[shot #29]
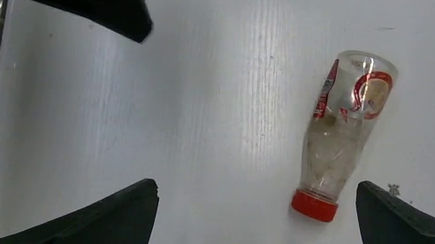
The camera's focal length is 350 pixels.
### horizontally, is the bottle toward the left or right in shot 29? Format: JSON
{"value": "right"}

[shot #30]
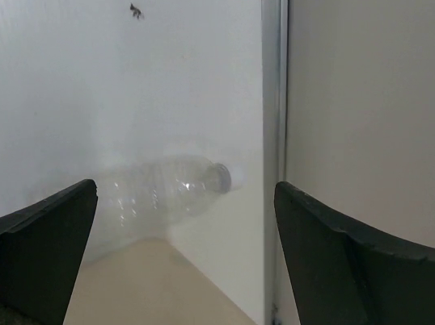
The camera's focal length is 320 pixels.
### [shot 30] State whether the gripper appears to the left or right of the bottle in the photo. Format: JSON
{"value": "right"}

